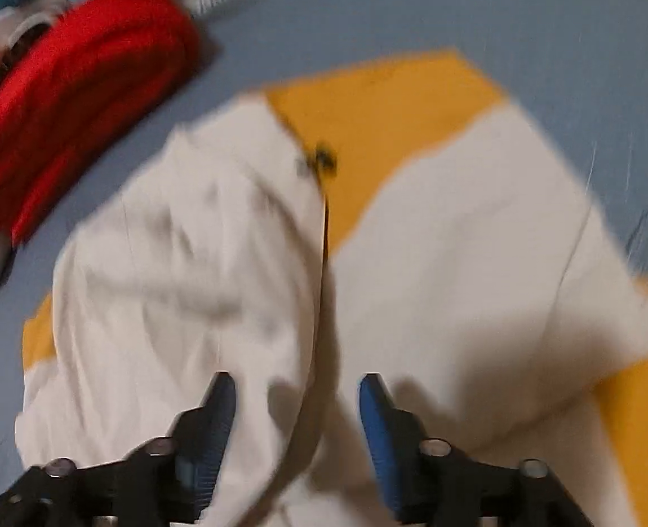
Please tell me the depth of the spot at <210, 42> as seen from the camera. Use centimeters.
54.1
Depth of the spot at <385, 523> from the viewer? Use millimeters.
131
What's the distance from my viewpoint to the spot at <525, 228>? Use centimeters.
17.0
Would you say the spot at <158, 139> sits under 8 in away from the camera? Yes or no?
no
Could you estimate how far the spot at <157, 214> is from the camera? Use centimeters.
23.4
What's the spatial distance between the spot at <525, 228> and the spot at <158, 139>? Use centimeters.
45.1
